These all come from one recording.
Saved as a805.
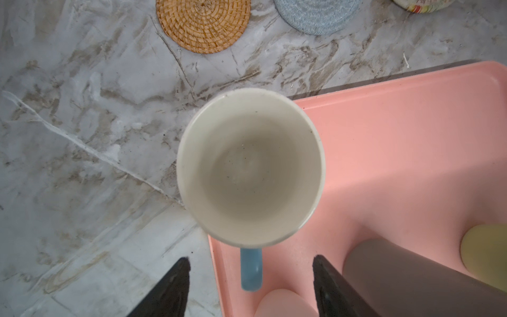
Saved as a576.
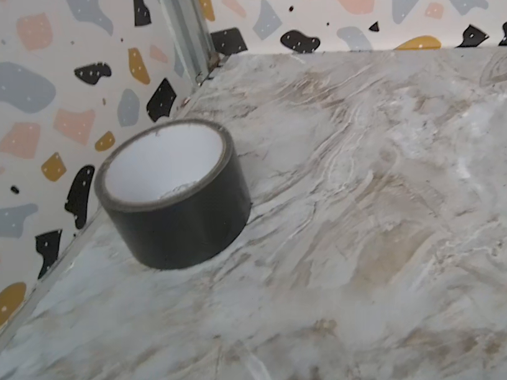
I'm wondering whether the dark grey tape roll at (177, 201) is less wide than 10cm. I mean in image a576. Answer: yes
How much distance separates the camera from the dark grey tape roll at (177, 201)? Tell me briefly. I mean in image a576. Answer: Measured from the camera, the dark grey tape roll at (177, 201) is 24.3cm away.
